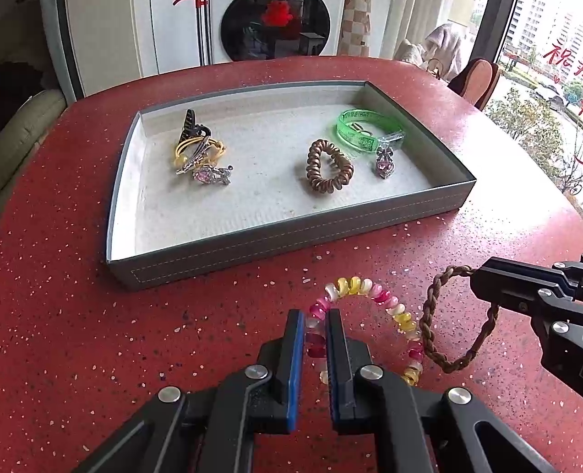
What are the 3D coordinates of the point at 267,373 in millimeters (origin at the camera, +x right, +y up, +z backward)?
(-8, -40, -76)

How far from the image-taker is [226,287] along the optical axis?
179 mm

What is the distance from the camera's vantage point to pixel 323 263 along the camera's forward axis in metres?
0.192

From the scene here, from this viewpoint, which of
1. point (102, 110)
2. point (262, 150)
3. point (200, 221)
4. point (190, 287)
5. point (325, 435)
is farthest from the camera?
point (102, 110)

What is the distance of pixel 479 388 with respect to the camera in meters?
0.133

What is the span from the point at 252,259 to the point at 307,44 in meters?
1.295

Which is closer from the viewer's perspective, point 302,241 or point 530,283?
point 530,283

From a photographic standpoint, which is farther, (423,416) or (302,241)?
(302,241)

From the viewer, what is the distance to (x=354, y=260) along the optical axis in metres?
0.194

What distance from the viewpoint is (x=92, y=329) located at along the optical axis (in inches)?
6.03

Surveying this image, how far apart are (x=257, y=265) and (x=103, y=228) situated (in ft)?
0.477

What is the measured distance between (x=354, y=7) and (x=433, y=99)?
1082mm

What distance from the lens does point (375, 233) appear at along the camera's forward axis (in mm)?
210

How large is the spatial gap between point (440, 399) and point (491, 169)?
0.325 metres

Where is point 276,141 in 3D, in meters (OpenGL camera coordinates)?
(-0.016, 0.095, -0.273)

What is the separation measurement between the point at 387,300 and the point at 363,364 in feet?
0.199

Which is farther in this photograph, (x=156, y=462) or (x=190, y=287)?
(x=190, y=287)

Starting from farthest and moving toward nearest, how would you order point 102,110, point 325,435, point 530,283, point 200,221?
1. point 102,110
2. point 200,221
3. point 325,435
4. point 530,283

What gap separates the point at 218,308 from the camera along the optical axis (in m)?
0.169

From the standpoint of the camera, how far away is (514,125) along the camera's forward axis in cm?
324.9

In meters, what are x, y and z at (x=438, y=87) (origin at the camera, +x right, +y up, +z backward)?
(0.283, 0.299, -0.445)

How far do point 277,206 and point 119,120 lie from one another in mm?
298

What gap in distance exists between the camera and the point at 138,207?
217mm
